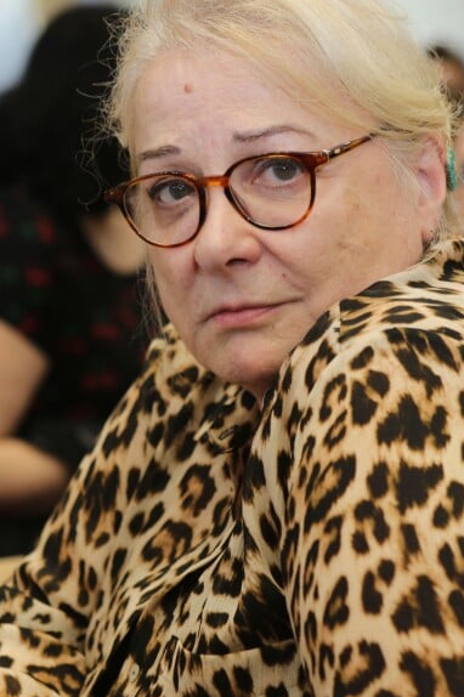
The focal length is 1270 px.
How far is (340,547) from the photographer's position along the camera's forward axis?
0.90 metres

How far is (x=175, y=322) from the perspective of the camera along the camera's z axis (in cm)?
138

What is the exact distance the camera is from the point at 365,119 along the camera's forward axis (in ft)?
4.11

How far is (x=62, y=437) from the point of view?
2.50m

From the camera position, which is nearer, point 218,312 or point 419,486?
point 419,486

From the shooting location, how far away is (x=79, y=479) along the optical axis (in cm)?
167

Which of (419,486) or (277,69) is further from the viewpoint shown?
(277,69)

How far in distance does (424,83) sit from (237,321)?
0.32 metres

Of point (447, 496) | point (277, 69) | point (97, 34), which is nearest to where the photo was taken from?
point (447, 496)

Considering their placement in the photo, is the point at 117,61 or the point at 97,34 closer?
the point at 117,61

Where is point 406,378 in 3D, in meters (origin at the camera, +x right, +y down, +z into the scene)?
(0.13, 0.02, 0.94)

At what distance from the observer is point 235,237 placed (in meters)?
1.24

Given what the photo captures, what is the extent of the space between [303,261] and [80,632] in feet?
2.10

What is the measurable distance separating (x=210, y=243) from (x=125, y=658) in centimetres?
46

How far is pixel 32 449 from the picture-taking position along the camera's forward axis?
2.51 metres

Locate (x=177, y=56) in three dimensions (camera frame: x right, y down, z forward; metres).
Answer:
(-0.05, -0.29, 1.28)

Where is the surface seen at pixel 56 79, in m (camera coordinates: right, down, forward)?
(-0.35, -0.54, 2.57)

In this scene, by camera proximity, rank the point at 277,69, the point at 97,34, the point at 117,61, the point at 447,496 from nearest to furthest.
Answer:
the point at 447,496, the point at 277,69, the point at 117,61, the point at 97,34

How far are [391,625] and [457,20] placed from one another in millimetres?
7673

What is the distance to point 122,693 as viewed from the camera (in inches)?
51.3

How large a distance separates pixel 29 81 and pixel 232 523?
156cm

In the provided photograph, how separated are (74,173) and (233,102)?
1.31 m

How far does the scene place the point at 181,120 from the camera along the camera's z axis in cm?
125
